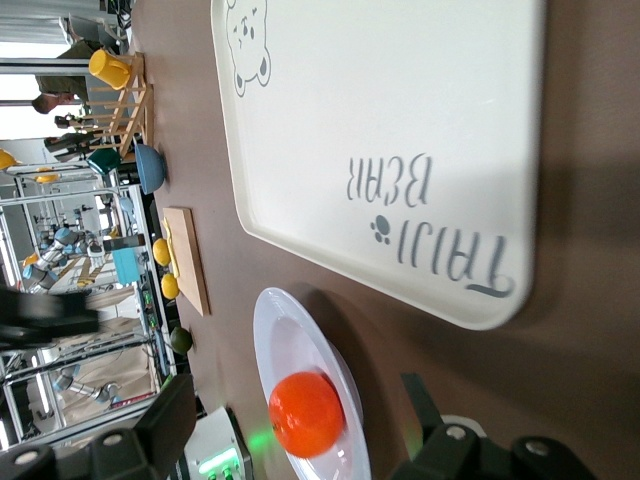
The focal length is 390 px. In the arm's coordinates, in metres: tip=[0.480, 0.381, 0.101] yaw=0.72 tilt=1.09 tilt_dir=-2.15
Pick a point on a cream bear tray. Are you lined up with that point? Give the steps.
Cream bear tray: at (381, 117)
Spot straight below the gripper: (445, 325)
Gap right in the image ≈ -0.075 m
Gap up in the image ≈ 0.101 m
Image right, in the arm's axes = (cos(yaw), sin(yaw)) = (cos(0.72), sin(0.72)) = (0.752, 0.659)
Image up, in the arm's axes = (-sin(yaw), cos(yaw)) = (-0.659, 0.752)
Move = gap right × image right + gap up × image up = -0.075 × (0.752, 0.659) + 0.101 × (-0.659, 0.752) = (-0.123, 0.027) m
New position = tip + move = (0.480, 0.381) + (-0.123, 0.027) = (0.357, 0.408) m
Distance to move = √((-0.123)² + 0.027²) = 0.126 m
Lined up (within 0.02 m)? 0.126 ≥ 0.02, so no
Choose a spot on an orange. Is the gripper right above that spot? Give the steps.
Orange: at (305, 409)
Spot straight below the gripper: (445, 325)
Gap right in the image ≈ -0.114 m
Gap up in the image ≈ -0.138 m
Image right, in the arm's axes = (cos(yaw), sin(yaw)) = (cos(0.72), sin(0.72)) = (0.752, 0.659)
Image up, in the arm's axes = (-sin(yaw), cos(yaw)) = (-0.659, 0.752)
Move = gap right × image right + gap up × image up = -0.114 × (0.752, 0.659) + (-0.138) × (-0.659, 0.752) = (0.005, -0.179) m
New position = tip + move = (0.480, 0.381) + (0.005, -0.179) = (0.485, 0.202) m
Distance to move = √(0.005² + (-0.179)²) = 0.179 m
Lined up (within 0.02 m)? 0.179 ≥ 0.02, so no
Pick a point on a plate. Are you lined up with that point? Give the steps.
Plate: at (292, 345)
Spot straight below the gripper: (445, 325)
Gap right in the image ≈ -0.193 m
Gap up in the image ≈ -0.131 m
Image right, in the arm's axes = (cos(yaw), sin(yaw)) = (cos(0.72), sin(0.72)) = (0.752, 0.659)
Image up, in the arm's axes = (-sin(yaw), cos(yaw)) = (-0.659, 0.752)
Move = gap right × image right + gap up × image up = -0.193 × (0.752, 0.659) + (-0.131) × (-0.659, 0.752) = (-0.059, -0.226) m
New position = tip + move = (0.480, 0.381) + (-0.059, -0.226) = (0.421, 0.155) m
Distance to move = √((-0.059)² + (-0.226)²) = 0.234 m
Lined up (within 0.02 m)? 0.234 ≥ 0.02, so no
